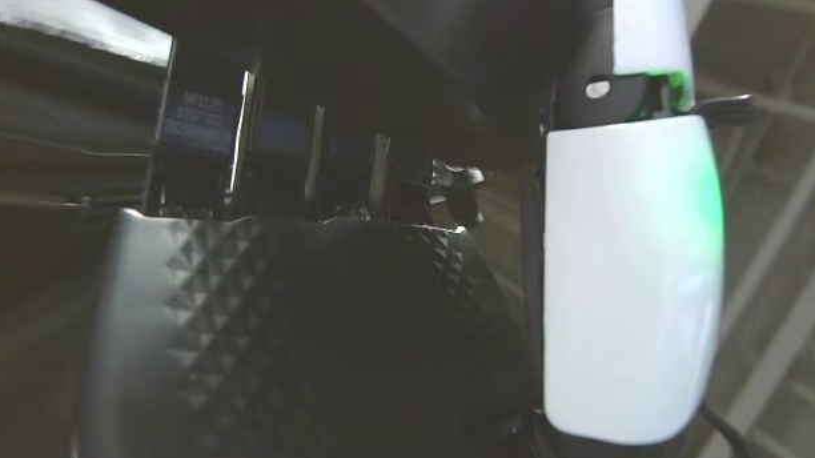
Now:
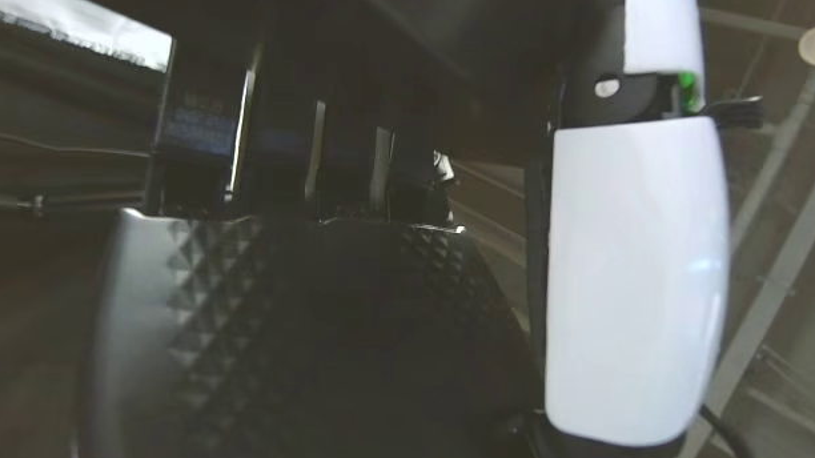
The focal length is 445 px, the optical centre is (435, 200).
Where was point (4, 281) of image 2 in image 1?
[56, 279]
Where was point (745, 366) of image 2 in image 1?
[788, 364]
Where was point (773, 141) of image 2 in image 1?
out of view
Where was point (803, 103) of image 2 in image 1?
out of view
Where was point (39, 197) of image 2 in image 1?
[86, 198]
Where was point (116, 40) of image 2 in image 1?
[155, 49]
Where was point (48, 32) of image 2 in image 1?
[88, 43]
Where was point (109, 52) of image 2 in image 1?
[149, 60]
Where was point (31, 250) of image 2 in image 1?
[80, 249]
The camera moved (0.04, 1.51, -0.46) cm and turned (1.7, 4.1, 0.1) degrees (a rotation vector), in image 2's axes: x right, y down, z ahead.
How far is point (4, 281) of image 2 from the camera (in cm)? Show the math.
Same point in image 1: (56, 279)
Lens distortion: too large to triangulate
Estimated depth ≈ 40.9 cm
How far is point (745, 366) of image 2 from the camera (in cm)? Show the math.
Same point in image 1: (788, 364)
Lens distortion: too large to triangulate
Estimated depth ≈ 207.1 cm
